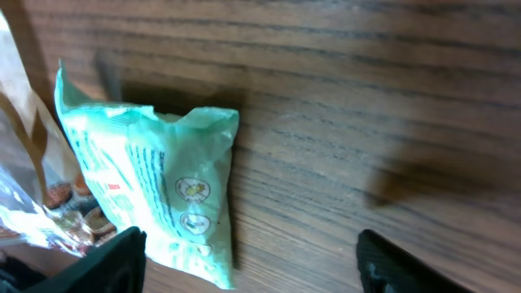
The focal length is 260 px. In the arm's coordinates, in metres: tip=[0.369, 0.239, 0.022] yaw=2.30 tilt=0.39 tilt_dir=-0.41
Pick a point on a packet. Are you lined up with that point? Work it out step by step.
Packet: pixel (155, 179)
Where the gripper would land: (280, 192)
Offset right in the picture ≈ -0.041 m
Offset up in the picture ≈ 0.018 m
Picture right, in the arm's axes = (cos(yaw), sin(yaw)) = (cos(2.30), sin(2.30)) = (-0.666, 0.746)
Picture up, in the arm's axes = (-sin(yaw), cos(yaw)) = (-0.746, -0.666)
Move = offset right × picture right + offset up × picture up = -0.041 × (-0.666, 0.746) + 0.018 × (-0.746, -0.666) = (0.014, -0.043) m
New position = tip + move = (0.369, 0.239) + (0.014, -0.043) = (0.383, 0.196) m
Distance to move = √(0.014² + (-0.043)²) = 0.045 m
Lined up (within 0.02 m)? 0.045 ≥ 0.02, so no
